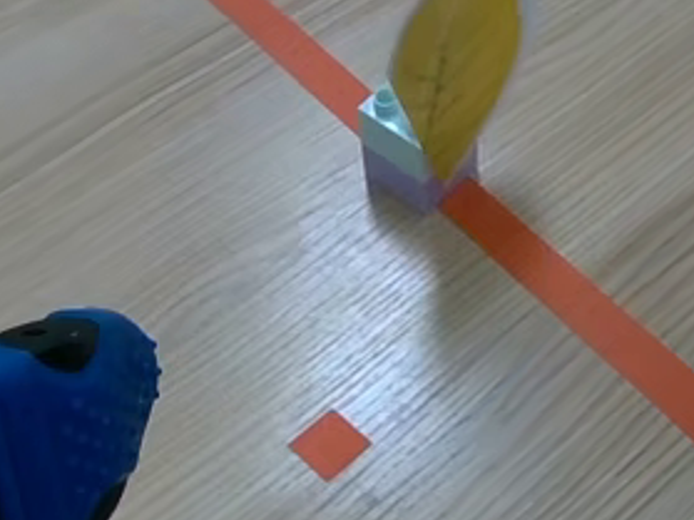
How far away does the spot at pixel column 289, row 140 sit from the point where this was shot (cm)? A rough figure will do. 40cm, roughly.
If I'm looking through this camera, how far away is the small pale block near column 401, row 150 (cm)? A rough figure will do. It's 36cm away.
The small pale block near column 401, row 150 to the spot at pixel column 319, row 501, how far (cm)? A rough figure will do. approx 13cm
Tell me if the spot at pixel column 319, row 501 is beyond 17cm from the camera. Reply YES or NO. YES
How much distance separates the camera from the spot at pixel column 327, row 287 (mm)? Depth: 360mm.
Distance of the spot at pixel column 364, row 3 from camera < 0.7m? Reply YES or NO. YES
